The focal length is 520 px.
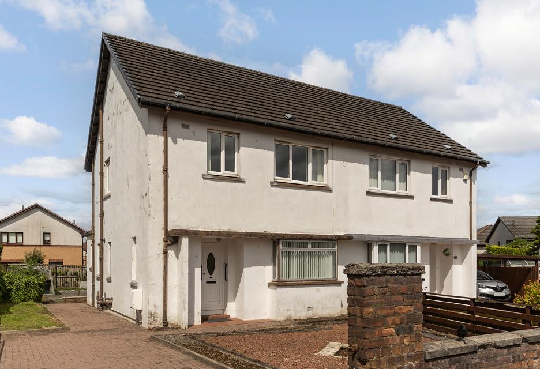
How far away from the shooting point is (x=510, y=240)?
218 ft

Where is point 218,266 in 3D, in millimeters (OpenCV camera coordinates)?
(-1536, 2458, 15727)

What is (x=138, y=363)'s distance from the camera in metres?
9.69

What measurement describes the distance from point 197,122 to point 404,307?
32.5 feet

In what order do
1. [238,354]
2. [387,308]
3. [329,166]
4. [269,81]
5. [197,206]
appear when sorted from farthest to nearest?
[269,81]
[329,166]
[197,206]
[238,354]
[387,308]

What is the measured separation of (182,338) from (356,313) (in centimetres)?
704

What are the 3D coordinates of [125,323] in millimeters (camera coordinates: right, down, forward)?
(-4204, 4037, 15223)

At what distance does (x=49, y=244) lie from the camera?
5561 cm

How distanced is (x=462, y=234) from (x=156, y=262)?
41.1 ft

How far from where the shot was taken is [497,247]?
1718 inches

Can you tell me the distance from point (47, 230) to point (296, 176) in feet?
153

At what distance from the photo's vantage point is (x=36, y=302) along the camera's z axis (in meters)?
21.2

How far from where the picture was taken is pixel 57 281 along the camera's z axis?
3463 centimetres

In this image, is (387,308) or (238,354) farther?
(238,354)

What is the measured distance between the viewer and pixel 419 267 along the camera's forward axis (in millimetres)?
6296

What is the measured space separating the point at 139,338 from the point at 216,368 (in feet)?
13.5

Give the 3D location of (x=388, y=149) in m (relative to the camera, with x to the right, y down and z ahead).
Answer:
(4.22, -1.26, 18.53)

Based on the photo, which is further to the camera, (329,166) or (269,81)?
(269,81)

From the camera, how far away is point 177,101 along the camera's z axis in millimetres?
14484

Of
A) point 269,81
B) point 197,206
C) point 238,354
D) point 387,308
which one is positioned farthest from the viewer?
point 269,81

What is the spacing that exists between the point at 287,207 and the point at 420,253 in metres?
5.86

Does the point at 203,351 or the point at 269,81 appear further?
the point at 269,81

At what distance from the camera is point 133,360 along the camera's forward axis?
9962 mm
